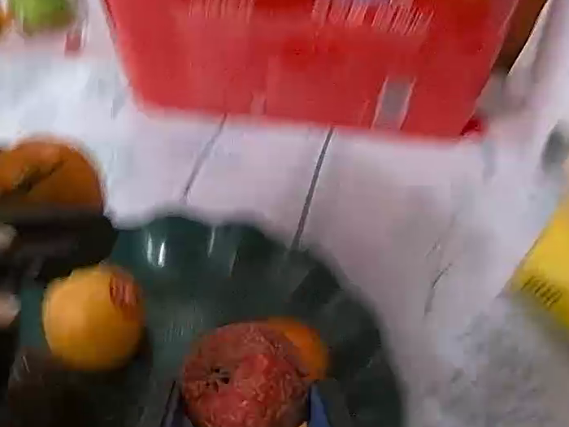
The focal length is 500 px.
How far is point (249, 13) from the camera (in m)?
0.288
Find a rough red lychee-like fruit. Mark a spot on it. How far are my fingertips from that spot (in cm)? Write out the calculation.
Where the fingertips would meet: pixel (248, 400), depth ≈ 12.9 cm
Rough red lychee-like fruit: pixel (242, 387), depth ≈ 11.0 cm
Ahead = object depth - fingertip depth = 11.0 - 12.9 = -1.9 cm
Right of the fingertips ≈ -0.1 cm
Down from the fingertips ≈ -0.9 cm
Distance = √(ahead² + right² + down²) = √((-1.9)² + (-0.1)² + (-0.9)²) = 2.1 cm
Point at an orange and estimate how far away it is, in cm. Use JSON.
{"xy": [39, 176], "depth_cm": 13.8}
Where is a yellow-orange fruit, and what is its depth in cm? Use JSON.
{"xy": [92, 317], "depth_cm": 23.5}
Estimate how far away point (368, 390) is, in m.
0.236
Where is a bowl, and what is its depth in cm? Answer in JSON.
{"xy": [242, 258], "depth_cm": 28.9}
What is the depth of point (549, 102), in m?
0.279
